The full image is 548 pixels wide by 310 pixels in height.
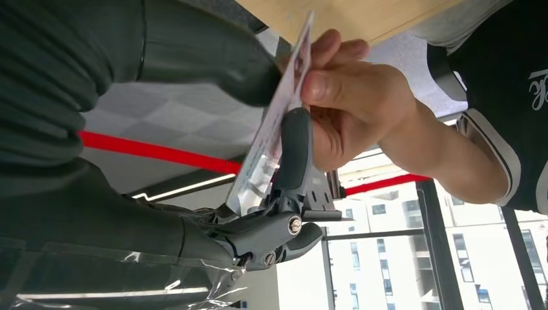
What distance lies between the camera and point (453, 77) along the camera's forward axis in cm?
80.6
